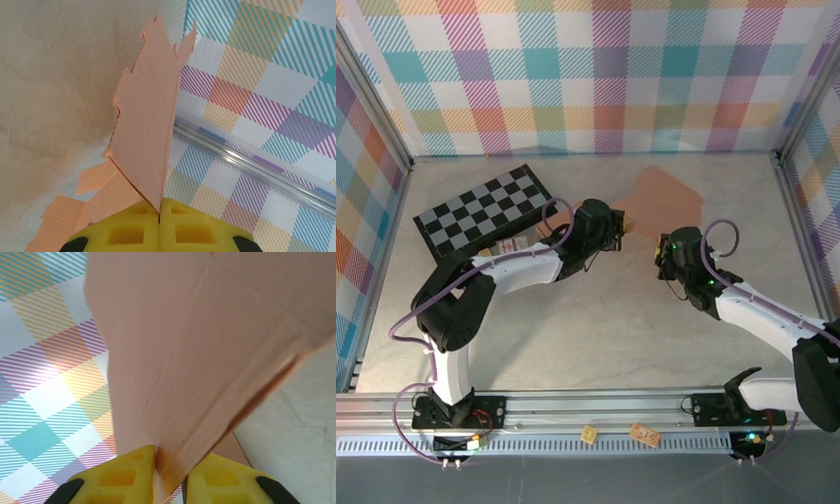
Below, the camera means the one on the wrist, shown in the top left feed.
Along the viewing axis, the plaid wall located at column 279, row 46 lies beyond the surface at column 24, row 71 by 23.2 cm.
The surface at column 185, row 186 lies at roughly 67.2 cm from the camera.
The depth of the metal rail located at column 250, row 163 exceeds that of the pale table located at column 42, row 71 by 50.4 cm.
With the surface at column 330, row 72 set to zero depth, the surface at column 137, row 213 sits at -31.9 cm.
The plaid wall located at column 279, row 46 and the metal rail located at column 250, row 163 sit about 38.3 cm from each other.
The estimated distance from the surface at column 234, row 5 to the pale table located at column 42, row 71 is 33.2 cm.
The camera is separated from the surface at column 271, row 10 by 36.7 cm.
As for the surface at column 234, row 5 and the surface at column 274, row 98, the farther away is the surface at column 274, row 98.
